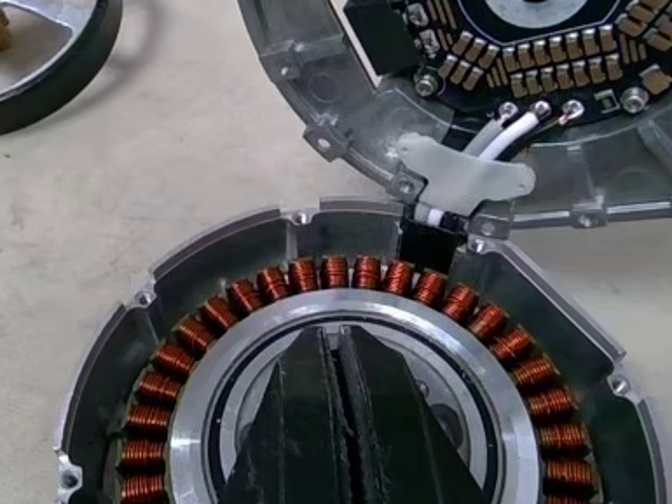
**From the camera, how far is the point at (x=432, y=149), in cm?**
12.1 cm, roughly.

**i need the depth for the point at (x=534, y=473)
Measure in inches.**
Roughly 4.3 in from the viewpoint.

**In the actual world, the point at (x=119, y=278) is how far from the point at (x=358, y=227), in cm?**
Somewhere around 5.9 cm.

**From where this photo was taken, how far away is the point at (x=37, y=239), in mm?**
Roughly 163 mm from the viewpoint.

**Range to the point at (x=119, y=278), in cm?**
About 15.7 cm.

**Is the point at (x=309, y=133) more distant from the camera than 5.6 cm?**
Yes

